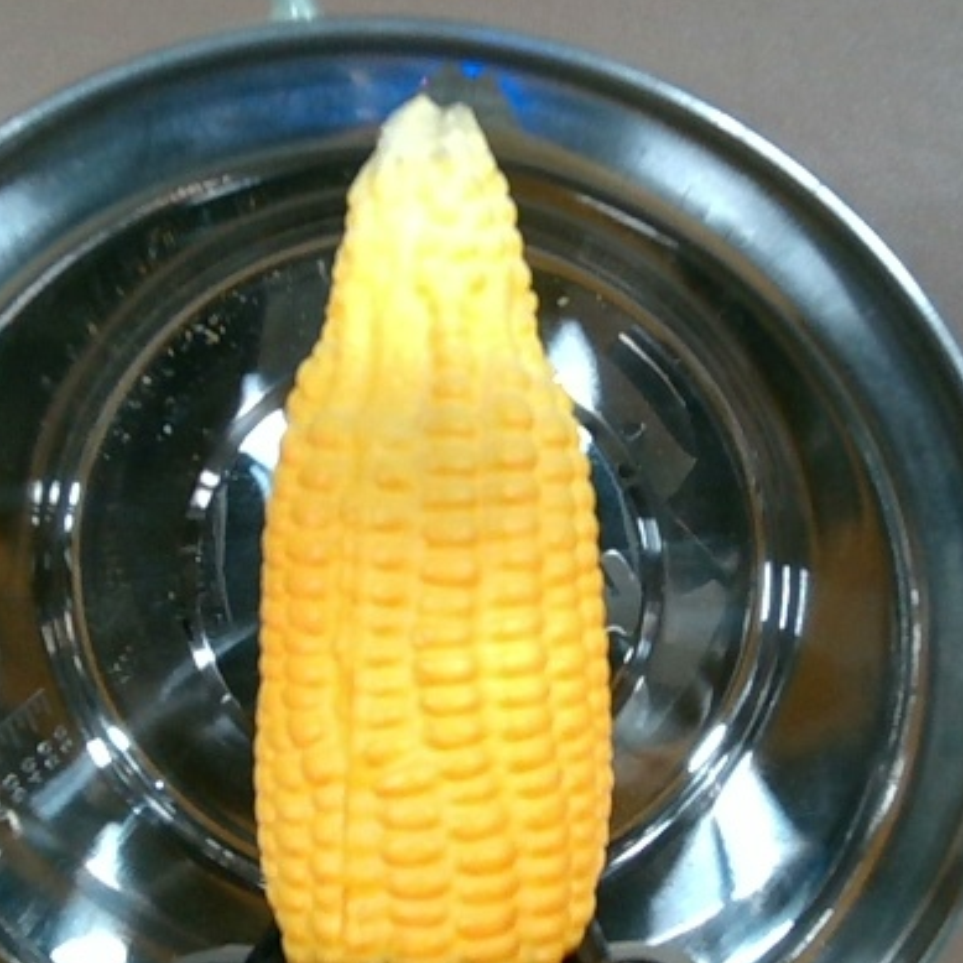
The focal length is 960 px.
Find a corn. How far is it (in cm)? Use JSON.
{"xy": [434, 746], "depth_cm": 10.7}
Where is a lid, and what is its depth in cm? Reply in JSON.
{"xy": [87, 776], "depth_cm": 22.9}
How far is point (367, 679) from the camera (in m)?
0.107
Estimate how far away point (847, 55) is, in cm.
27.1
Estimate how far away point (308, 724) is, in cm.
10.9
